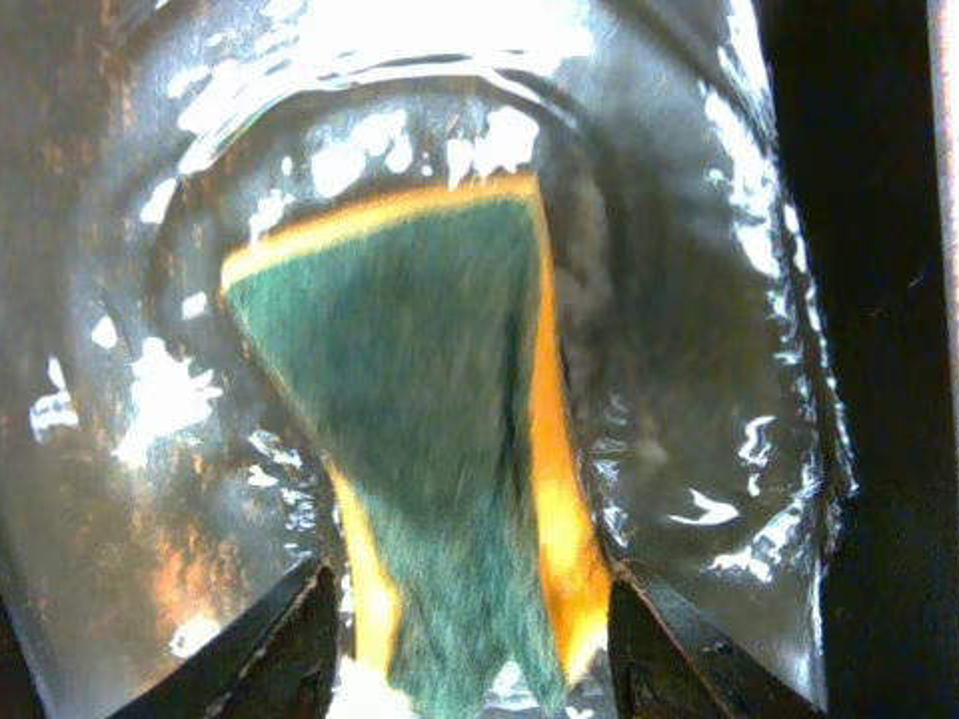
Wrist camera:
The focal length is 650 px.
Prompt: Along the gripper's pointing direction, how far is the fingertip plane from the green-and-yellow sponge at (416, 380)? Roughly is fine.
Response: Something like 2cm.

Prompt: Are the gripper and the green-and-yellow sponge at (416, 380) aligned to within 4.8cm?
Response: yes

